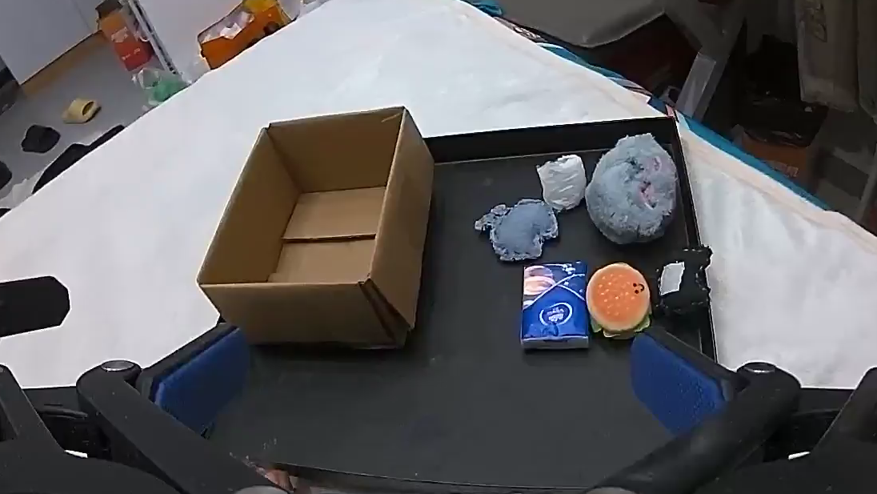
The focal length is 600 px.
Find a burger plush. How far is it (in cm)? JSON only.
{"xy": [618, 301], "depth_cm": 42.3}
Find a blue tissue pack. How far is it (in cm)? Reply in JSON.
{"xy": [554, 305], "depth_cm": 44.4}
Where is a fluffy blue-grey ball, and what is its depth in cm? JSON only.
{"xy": [632, 187], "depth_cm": 46.4}
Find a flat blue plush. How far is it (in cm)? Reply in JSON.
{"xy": [520, 227], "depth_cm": 51.7}
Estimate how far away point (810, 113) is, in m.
0.769
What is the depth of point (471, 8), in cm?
83.5
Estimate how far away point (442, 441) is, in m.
0.410
